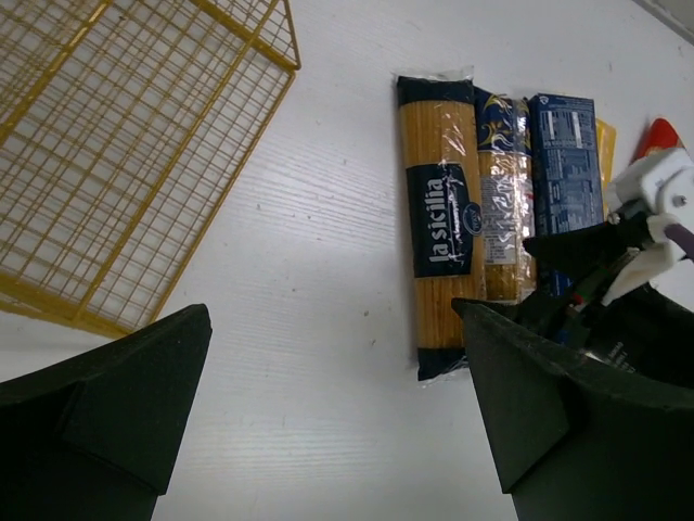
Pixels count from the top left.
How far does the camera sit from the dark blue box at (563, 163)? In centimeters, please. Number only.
43.8
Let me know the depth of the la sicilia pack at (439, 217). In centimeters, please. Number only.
38.4
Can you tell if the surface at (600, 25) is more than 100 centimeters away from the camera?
Nope
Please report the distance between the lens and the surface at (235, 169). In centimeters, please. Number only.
33.8
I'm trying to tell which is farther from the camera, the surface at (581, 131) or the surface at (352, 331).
surface at (581, 131)
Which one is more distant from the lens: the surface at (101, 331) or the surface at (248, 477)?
surface at (248, 477)
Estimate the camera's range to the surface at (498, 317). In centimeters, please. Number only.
12.3
